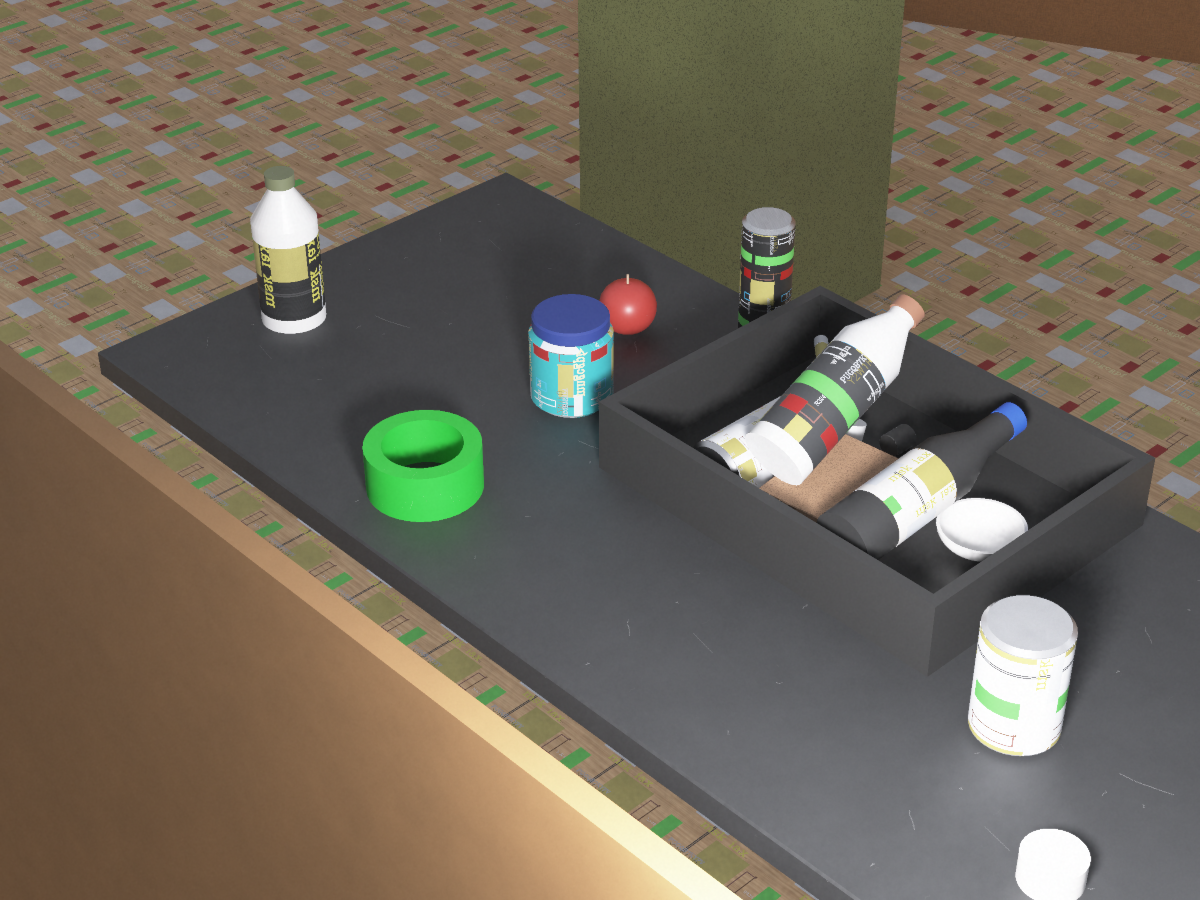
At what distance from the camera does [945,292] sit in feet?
13.147

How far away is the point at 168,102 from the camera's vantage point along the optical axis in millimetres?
4678

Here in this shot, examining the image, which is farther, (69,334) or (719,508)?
(69,334)

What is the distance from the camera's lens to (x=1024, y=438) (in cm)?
194.7

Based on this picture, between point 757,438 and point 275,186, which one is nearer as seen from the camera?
point 757,438

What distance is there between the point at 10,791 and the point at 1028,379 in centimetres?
222.6

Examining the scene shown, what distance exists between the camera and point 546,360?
78.76 inches

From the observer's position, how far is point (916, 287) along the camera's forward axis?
4.023 meters

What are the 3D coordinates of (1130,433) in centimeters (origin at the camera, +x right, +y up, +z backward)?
(91.7, 2.9, -362.7)

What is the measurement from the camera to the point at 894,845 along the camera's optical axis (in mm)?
1579

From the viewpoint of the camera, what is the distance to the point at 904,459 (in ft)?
5.998

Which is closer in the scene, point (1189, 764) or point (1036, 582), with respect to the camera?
point (1189, 764)

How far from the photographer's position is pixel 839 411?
1.846 m

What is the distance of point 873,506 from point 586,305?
39.0 centimetres

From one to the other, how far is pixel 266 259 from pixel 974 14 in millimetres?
3189

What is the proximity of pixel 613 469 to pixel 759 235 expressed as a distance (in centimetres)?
29.3

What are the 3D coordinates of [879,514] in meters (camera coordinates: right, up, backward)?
(0.237, -0.055, -1.779)
